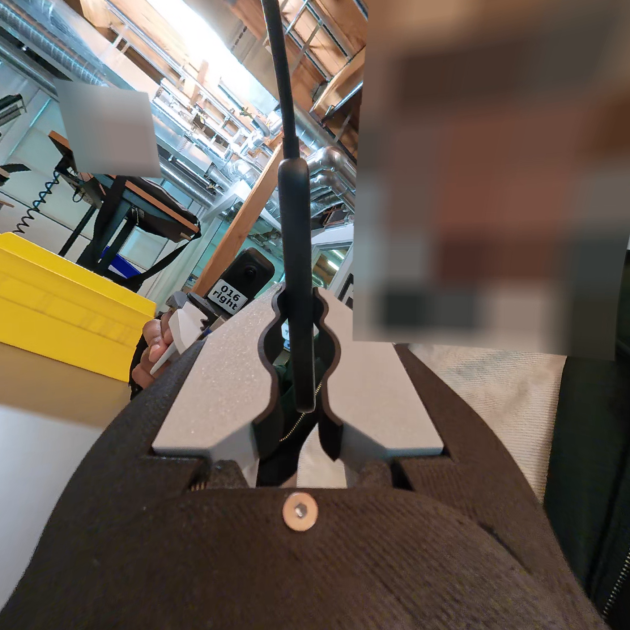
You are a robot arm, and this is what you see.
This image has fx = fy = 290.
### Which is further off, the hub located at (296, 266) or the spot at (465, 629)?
the hub located at (296, 266)

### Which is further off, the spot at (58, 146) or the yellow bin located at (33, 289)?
the spot at (58, 146)

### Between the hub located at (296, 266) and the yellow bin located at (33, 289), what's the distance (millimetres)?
390 millimetres

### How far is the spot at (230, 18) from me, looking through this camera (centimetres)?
216.7 centimetres

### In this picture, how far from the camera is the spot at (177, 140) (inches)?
184.2 inches

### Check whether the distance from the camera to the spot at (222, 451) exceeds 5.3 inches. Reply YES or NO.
NO

